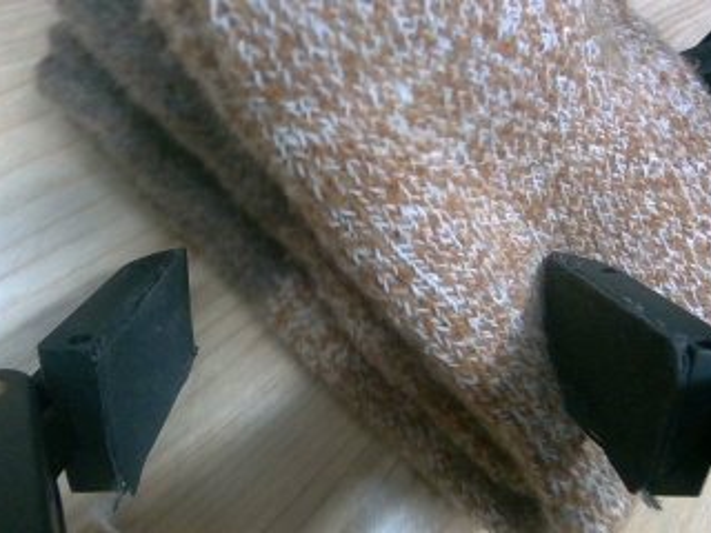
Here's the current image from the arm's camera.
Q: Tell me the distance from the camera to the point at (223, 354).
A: roughly 104 millimetres
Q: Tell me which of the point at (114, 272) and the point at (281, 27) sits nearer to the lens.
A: the point at (281, 27)
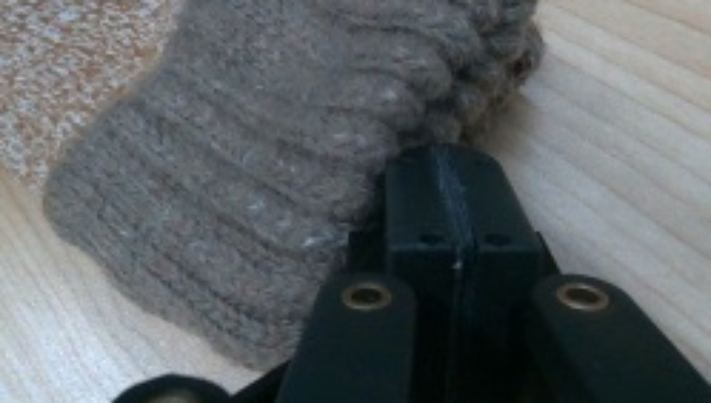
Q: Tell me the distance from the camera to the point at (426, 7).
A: roughly 90 millimetres
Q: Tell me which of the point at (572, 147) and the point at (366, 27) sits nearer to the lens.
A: the point at (366, 27)
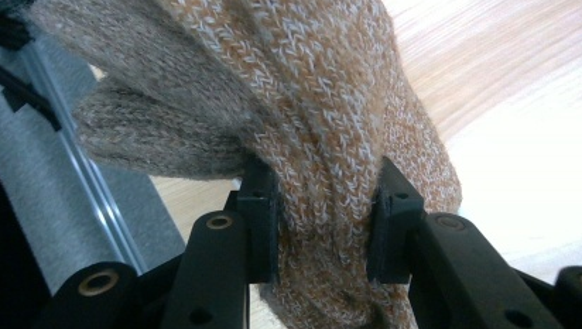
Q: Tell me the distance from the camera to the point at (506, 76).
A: roughly 259 millimetres
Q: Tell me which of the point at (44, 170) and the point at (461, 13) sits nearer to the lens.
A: the point at (461, 13)
